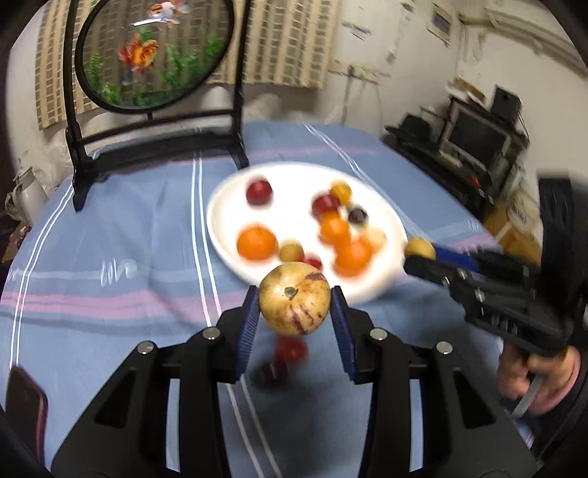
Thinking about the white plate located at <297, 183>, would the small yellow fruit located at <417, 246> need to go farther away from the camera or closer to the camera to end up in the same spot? farther
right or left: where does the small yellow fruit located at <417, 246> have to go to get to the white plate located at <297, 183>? left
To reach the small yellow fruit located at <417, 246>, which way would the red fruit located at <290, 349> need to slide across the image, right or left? right
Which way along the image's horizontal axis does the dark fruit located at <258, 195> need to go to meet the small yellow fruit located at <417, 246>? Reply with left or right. right
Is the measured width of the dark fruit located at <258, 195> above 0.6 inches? Yes
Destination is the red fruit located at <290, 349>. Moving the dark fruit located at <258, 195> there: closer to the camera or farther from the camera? closer
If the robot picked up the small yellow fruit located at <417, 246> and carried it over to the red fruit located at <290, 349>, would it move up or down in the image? down
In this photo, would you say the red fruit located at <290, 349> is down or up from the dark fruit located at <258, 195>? down
